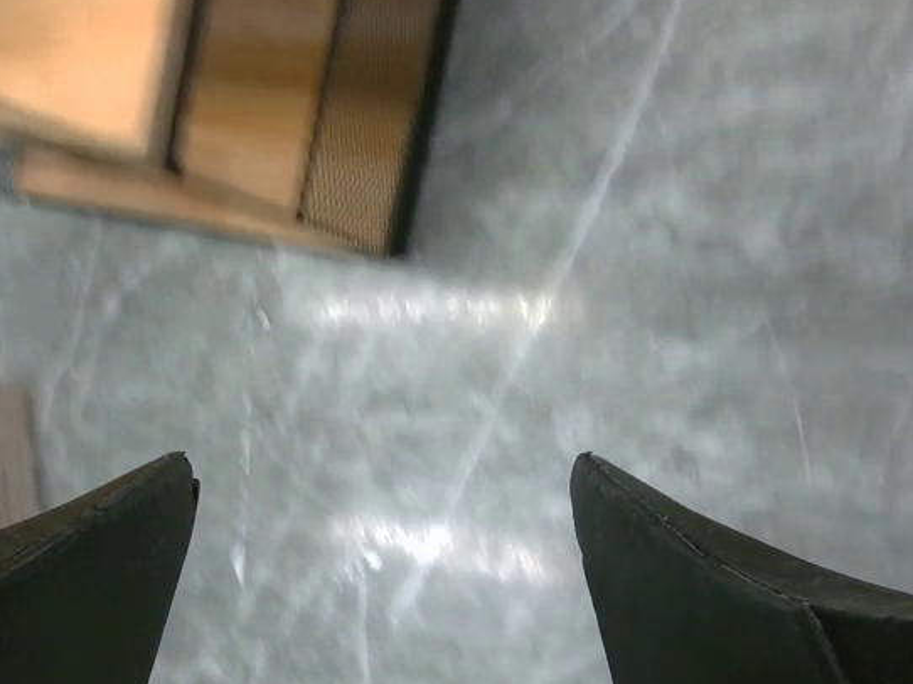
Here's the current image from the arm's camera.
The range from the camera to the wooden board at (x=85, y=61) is 19.1 centimeters.
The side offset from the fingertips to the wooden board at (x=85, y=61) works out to 8.8 centimeters left.
